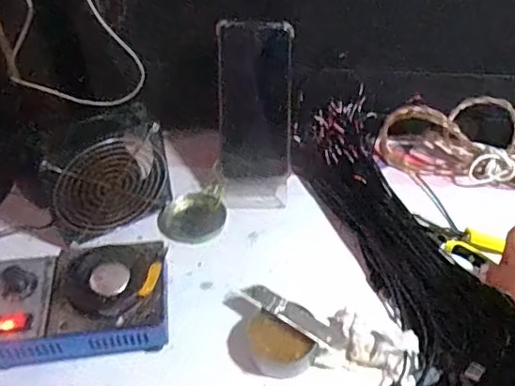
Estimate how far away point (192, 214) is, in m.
0.599
